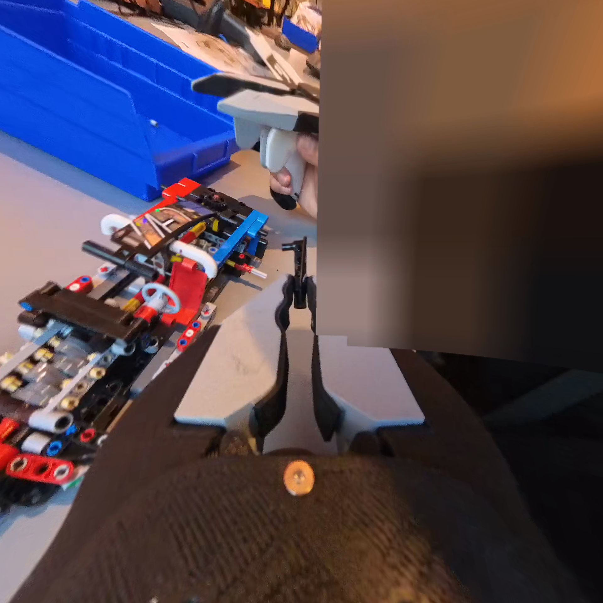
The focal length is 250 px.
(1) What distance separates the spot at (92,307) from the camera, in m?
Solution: Around 0.131 m.
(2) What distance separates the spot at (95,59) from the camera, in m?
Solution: Around 0.368 m.
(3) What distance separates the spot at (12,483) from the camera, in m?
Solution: Around 0.104 m.
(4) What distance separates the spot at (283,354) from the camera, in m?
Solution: Around 0.084 m.
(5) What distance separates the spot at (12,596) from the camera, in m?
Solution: Around 0.101 m.
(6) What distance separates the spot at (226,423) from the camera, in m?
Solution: Around 0.063 m.
